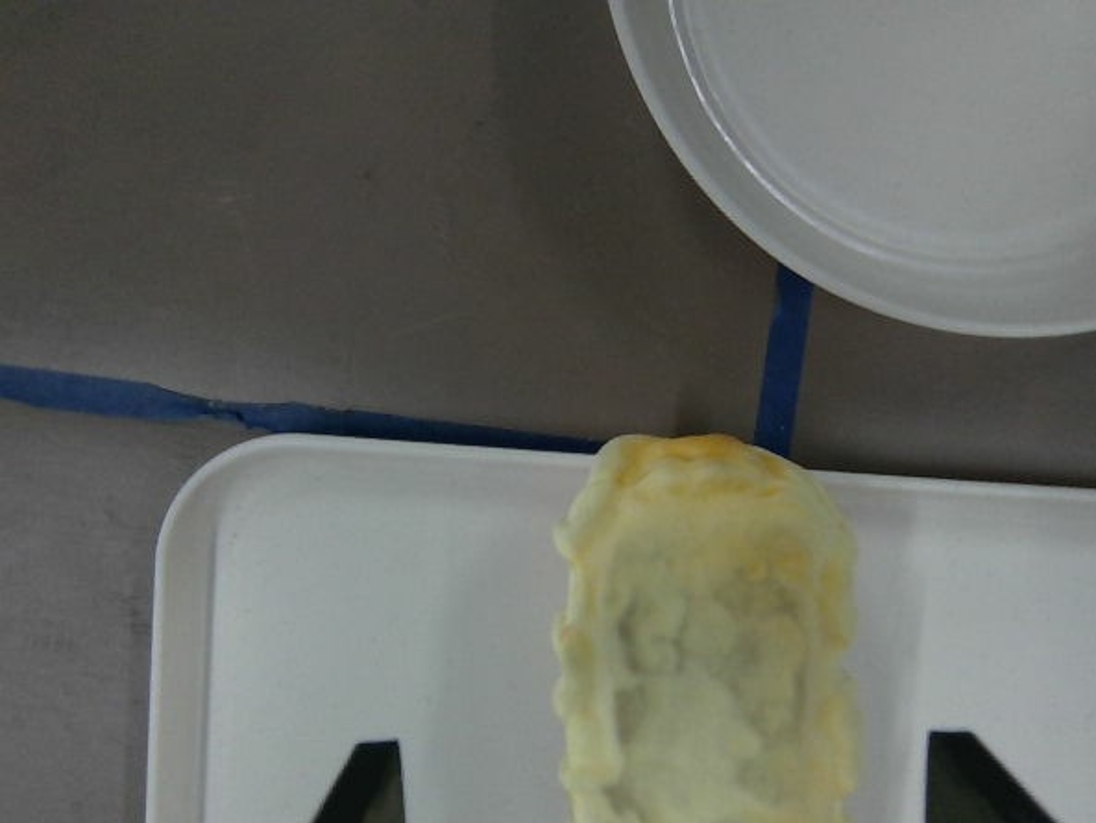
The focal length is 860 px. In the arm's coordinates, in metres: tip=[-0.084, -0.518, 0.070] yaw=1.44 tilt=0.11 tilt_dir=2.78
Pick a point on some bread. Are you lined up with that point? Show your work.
Bread: at (712, 631)
Going straight down, the gripper lands at: (647, 709)
Offset right in the image ≈ 0.014 m
Offset up in the image ≈ 0.017 m
Image right, in the arm's axes = (cos(yaw), sin(yaw)) = (cos(1.44), sin(1.44)) = (0.130, 0.991)
Image up, in the arm's axes = (-sin(yaw), cos(yaw)) = (-0.991, 0.130)
Move = offset right · image right + offset up · image up = 0.014 · (0.130, 0.991) + 0.017 · (-0.991, 0.130) = (-0.015, 0.016) m
New position = tip + move = (-0.084, -0.518) + (-0.015, 0.016) = (-0.099, -0.502) m
Length of the move = √((-0.015)² + 0.016²) = 0.022 m
Lined up (within 0.02 m)? 0.022 ≥ 0.02, so no
